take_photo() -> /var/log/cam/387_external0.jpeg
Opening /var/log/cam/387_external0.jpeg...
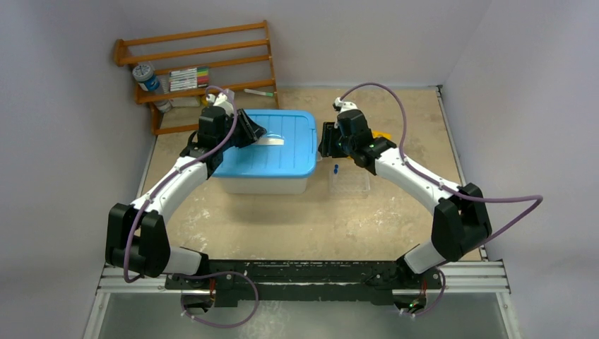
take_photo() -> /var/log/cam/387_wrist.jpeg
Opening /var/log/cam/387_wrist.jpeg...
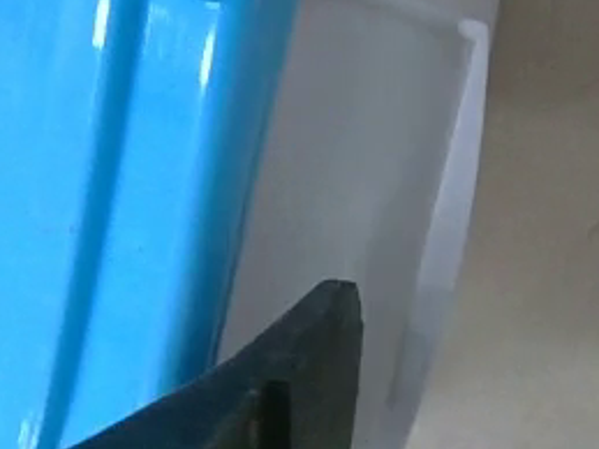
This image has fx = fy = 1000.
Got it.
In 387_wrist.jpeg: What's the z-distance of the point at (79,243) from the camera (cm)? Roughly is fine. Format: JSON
{"estimate_cm": 13}

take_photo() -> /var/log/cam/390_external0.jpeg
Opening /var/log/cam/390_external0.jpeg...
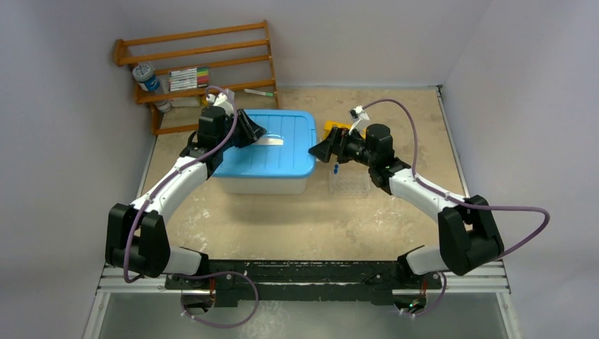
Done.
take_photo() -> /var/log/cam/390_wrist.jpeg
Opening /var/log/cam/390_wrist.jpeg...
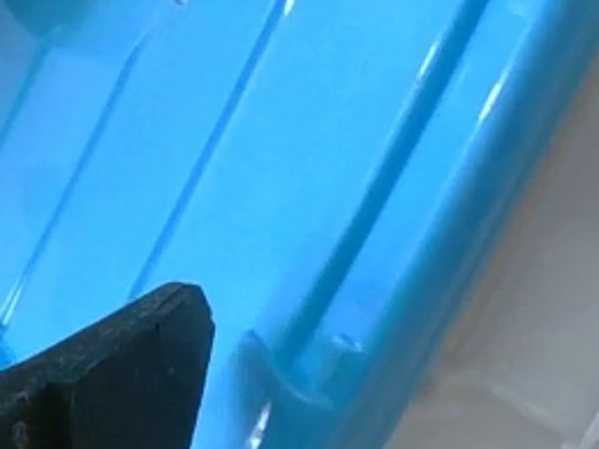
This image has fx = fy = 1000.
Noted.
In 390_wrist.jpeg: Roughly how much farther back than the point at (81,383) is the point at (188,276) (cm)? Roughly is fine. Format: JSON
{"estimate_cm": 8}

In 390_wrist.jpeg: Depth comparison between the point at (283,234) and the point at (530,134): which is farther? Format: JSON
{"estimate": "point at (283,234)"}

